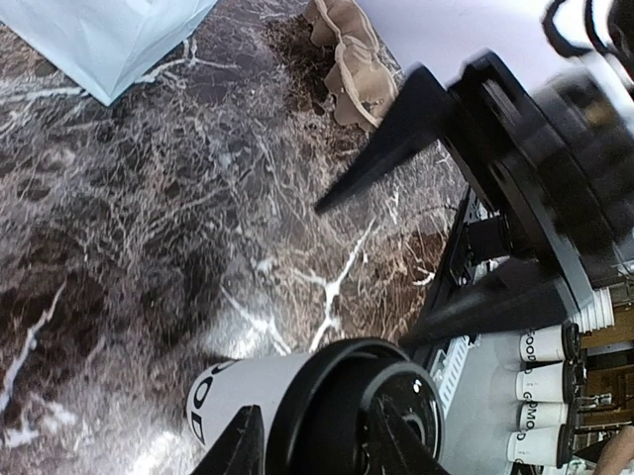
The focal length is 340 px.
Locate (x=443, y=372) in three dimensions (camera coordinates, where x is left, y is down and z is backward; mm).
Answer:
(-158, 157, -358)

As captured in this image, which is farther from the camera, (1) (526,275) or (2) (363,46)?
(2) (363,46)

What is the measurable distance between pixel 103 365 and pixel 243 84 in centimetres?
23.4

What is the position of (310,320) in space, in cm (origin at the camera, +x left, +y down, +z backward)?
(-0.1, 6.2, -25.3)

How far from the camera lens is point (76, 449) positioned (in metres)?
0.124

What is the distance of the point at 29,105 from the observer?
0.143 metres

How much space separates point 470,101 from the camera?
12.3 centimetres

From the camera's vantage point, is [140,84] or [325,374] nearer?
[325,374]

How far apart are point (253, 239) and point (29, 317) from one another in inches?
6.05

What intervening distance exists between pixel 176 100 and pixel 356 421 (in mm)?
226

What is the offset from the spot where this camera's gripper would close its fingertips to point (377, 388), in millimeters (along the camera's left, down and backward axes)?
(-21, -4, -12)

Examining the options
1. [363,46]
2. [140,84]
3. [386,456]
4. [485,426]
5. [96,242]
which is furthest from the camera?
[485,426]

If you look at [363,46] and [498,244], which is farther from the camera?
[498,244]

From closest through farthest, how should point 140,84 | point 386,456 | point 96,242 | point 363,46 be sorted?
1. point 386,456
2. point 96,242
3. point 140,84
4. point 363,46

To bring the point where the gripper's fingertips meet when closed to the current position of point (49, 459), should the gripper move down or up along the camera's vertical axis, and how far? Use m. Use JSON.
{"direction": "down", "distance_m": 0.059}

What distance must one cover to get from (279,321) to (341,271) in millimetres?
79

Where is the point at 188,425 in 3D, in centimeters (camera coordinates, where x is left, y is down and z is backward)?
(7.0, 10.9, -17.0)

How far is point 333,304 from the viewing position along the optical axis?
27.3 centimetres

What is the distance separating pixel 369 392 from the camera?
0.331ft

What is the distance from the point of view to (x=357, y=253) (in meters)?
0.308

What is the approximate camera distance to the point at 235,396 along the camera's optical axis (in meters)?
0.140

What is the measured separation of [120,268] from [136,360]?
5.2 centimetres

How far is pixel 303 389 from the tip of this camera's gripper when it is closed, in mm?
12

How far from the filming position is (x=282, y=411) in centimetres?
9.7

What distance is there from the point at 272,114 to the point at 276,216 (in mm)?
94

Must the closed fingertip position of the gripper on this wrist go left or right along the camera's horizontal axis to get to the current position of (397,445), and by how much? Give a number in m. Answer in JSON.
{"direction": "right", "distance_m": 0.018}

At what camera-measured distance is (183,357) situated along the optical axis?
0.181 meters
